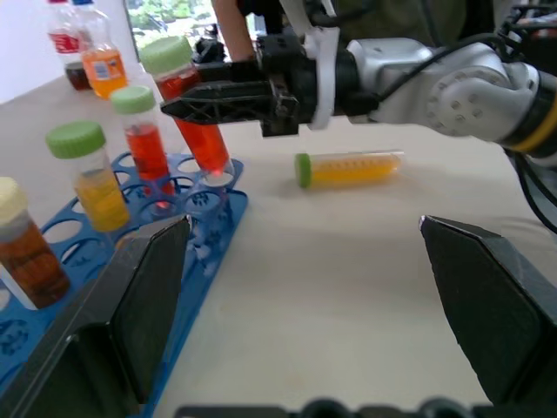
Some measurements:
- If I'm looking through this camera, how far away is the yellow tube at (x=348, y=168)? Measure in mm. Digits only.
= 373
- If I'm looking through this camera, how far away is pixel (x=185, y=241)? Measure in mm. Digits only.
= 100
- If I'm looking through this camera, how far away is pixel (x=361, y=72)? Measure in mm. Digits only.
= 243
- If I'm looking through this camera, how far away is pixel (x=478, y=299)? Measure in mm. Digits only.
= 75
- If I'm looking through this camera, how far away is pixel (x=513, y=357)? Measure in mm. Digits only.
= 64
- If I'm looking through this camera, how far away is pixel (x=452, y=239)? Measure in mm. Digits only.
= 88
